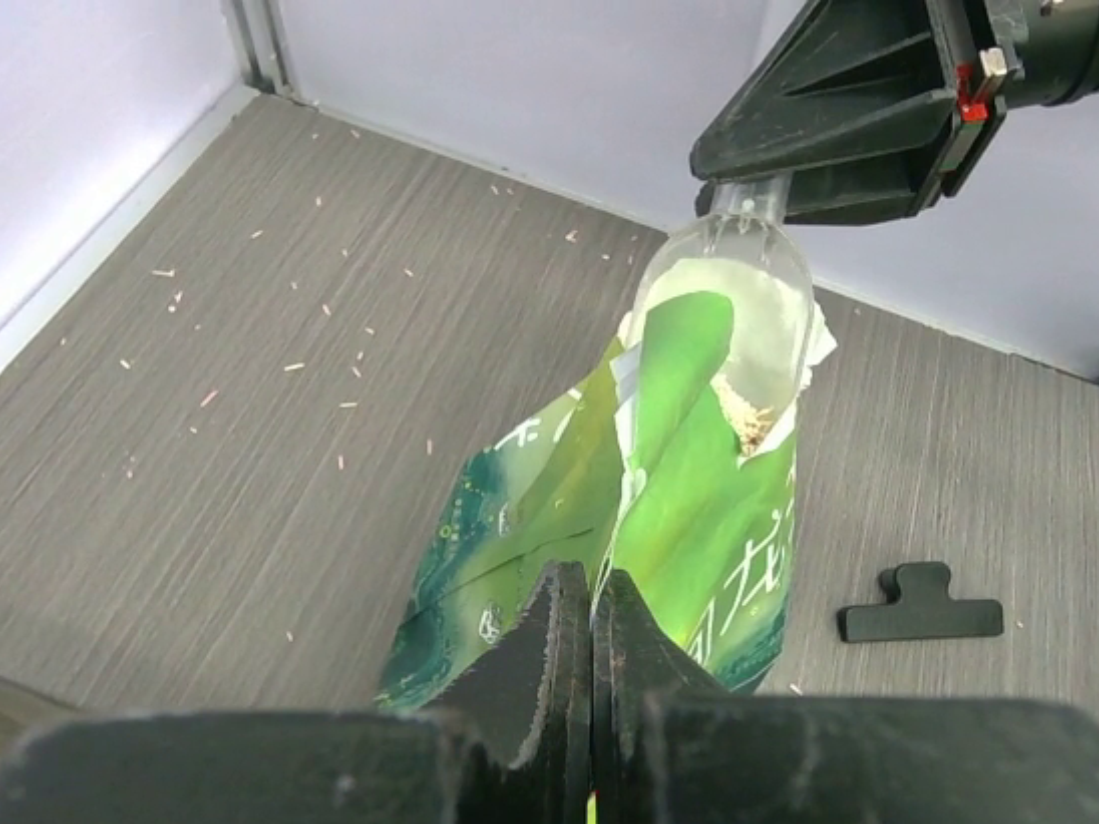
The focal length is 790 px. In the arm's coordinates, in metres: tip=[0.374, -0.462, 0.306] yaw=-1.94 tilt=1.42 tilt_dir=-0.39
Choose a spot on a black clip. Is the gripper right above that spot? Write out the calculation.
Black clip: pixel (921, 610)
Spot straight below the gripper: (537, 812)
Offset right in the image: about 0.219 m
Offset up in the image: about 0.110 m
Image right, in the arm's axes = (cos(yaw), sin(yaw)) = (cos(-1.94), sin(-1.94)) = (-0.361, -0.933)
Image up, in the arm's axes = (-sin(yaw), cos(yaw)) = (0.933, -0.361)
Move = offset right * image right + offset up * image up = 0.219 * (-0.361, -0.933) + 0.110 * (0.933, -0.361) = (0.024, -0.244) m
New position = tip + move = (0.374, -0.462) + (0.024, -0.244) = (0.398, -0.706) m
Length of the move = sqrt(0.024^2 + (-0.244)^2) = 0.245 m
Lined up (within 0.02 m)? 0.245 >= 0.02, so no
